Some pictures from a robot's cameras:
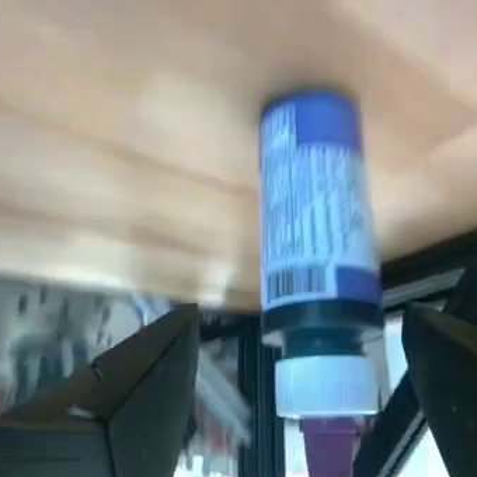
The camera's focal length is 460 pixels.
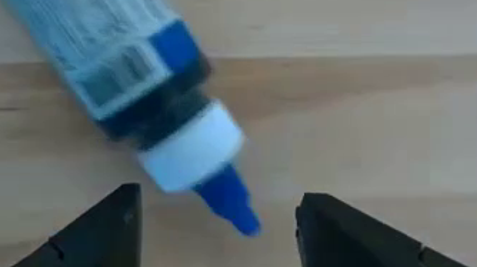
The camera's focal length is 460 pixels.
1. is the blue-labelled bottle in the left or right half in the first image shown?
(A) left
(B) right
(B)
